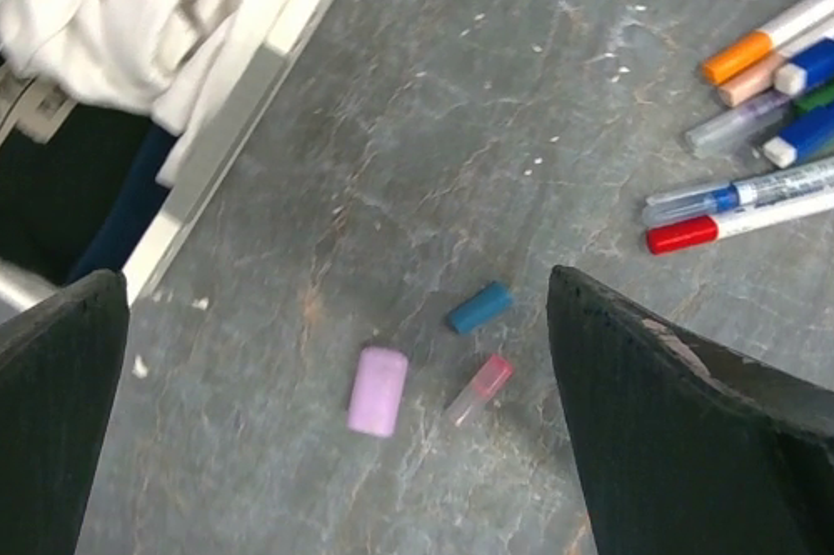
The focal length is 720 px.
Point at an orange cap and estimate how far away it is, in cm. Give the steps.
Pixel: (751, 47)
Edge pixels: (705, 77), (769, 37)
Apparent size = sqrt((769 - 705)**2 + (77 - 37)**2) = 75 px
Real size ~ 3.4 cm
Depth = focal length * real size / apparent size = 720 * 3.4 / 75 = 32.6 cm
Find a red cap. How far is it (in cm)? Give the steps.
Pixel: (668, 239)
Edge pixels: (647, 244), (716, 226)
Apparent size = sqrt((716 - 647)**2 + (244 - 226)**2) = 71 px
Real size ~ 3.3 cm
Depth = focal length * real size / apparent size = 720 * 3.3 / 71 = 33.5 cm
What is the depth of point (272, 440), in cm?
36.7
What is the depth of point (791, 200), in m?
0.334
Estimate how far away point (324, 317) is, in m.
0.365
